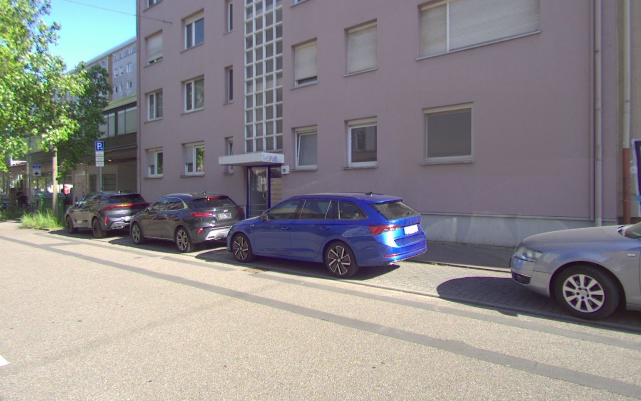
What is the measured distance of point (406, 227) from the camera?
7.24 metres

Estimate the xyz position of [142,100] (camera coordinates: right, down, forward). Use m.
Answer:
(-9.02, -4.92, 20.60)

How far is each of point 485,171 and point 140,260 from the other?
8403 millimetres

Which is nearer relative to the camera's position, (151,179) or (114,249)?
(114,249)

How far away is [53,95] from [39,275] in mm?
14708

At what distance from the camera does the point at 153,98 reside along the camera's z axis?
20218mm

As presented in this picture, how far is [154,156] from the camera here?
66.5ft

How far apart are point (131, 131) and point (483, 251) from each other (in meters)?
23.2

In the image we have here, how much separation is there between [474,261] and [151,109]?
59.1 ft

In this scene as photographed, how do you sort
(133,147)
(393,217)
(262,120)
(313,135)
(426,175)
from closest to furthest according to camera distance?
(393,217)
(426,175)
(313,135)
(262,120)
(133,147)

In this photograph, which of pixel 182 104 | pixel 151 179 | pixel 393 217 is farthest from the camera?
pixel 151 179

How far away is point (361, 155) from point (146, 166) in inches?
476

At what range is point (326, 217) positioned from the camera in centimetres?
773

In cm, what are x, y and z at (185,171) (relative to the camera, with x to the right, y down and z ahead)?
(-613, -126, 1861)

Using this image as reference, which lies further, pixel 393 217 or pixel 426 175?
pixel 426 175

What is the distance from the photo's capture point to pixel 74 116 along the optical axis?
2047cm

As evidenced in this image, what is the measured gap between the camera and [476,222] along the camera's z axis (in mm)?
10283

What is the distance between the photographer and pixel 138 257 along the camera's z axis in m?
10.1

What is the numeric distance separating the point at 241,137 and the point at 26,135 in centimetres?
1183

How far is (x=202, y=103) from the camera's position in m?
17.7

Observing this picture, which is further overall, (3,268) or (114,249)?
(114,249)

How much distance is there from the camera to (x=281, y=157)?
14180 millimetres

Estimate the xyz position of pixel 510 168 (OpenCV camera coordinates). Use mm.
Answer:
(4341, -730, 9708)
